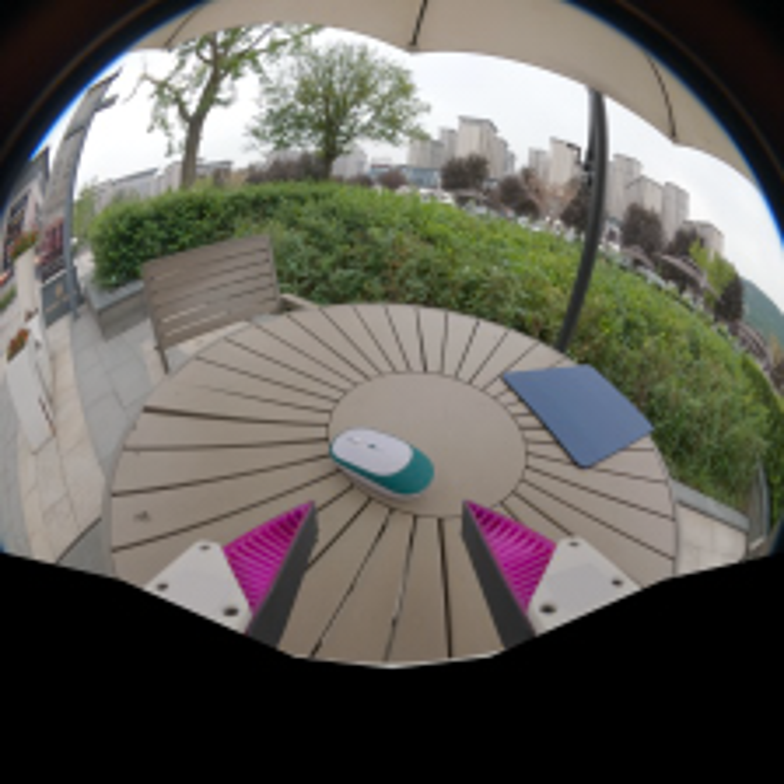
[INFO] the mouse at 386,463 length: 98 millimeters
